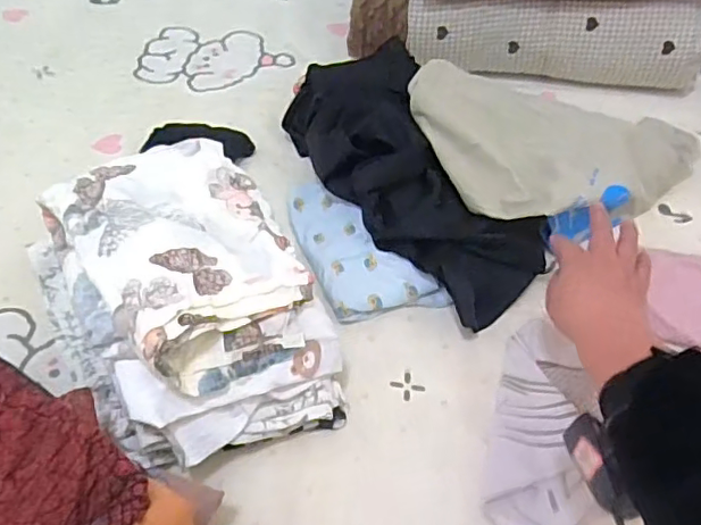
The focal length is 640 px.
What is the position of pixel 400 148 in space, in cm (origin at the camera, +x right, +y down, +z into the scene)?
(5.4, -12.4, 68.8)

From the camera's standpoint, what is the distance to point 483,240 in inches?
25.72

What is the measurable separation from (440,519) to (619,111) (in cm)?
61.0

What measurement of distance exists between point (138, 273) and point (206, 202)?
107 mm

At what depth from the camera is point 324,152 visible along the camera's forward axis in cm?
71.8

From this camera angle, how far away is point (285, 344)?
0.509m

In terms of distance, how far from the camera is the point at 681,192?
768mm

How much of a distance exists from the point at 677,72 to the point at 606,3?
0.469 feet

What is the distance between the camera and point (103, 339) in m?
0.466

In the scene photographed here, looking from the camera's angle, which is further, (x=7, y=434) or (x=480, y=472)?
(x=480, y=472)

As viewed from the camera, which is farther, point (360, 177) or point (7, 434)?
point (360, 177)

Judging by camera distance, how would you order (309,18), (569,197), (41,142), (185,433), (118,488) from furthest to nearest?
(309,18) > (41,142) > (569,197) > (185,433) > (118,488)

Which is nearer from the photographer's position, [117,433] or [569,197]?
[117,433]

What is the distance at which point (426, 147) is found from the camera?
697 mm

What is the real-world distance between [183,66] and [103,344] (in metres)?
0.577

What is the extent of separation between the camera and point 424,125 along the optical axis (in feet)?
2.335

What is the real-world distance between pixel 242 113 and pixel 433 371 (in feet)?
1.456

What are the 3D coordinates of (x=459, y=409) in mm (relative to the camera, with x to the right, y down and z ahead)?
(98, 132, 569)

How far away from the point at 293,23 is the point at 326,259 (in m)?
0.501

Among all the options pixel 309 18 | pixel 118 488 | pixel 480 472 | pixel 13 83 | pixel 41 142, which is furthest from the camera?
pixel 309 18

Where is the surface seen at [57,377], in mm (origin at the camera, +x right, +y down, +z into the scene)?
(-261, 103, 570)

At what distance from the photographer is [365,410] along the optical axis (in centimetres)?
56.5

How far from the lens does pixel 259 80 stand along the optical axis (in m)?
0.900
